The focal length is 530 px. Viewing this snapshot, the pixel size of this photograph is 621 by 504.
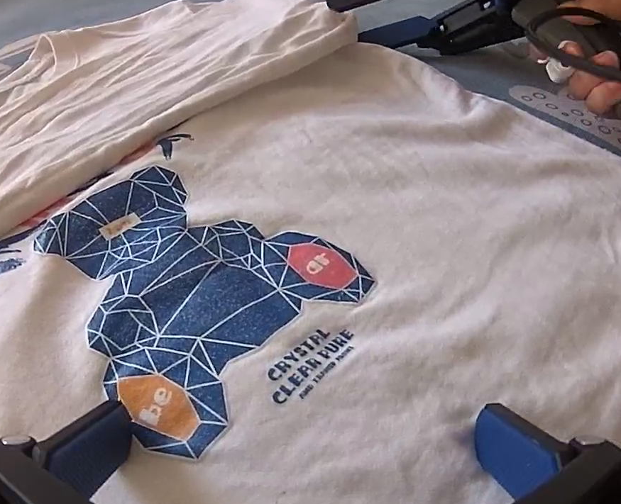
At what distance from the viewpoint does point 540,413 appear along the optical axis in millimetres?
150

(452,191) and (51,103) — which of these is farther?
(51,103)

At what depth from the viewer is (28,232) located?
204mm

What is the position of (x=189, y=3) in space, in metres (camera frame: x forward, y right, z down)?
(0.392, -0.098, -0.205)

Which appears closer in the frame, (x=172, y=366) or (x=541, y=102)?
(x=172, y=366)

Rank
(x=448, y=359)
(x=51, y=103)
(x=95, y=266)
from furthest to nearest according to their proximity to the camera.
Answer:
1. (x=51, y=103)
2. (x=95, y=266)
3. (x=448, y=359)

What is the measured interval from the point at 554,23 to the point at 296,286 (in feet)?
0.713

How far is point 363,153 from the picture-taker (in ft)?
0.812

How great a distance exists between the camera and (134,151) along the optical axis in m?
0.242

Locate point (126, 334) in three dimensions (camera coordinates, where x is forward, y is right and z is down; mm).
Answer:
(167, -61, 27)

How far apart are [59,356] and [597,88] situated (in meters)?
0.291

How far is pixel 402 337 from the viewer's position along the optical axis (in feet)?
0.561

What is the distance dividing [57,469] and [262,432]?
0.063 metres

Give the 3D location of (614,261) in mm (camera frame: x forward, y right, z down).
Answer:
(204, 133, 3)

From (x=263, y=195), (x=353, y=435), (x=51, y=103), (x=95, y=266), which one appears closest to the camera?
(x=353, y=435)

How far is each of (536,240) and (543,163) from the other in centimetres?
6.1

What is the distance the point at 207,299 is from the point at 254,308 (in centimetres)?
1.6

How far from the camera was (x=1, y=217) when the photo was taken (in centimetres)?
20.3

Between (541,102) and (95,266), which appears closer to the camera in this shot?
(95,266)

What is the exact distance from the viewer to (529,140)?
0.267 m

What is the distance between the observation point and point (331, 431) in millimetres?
144

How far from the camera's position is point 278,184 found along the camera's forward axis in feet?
0.753

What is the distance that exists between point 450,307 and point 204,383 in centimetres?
8.9
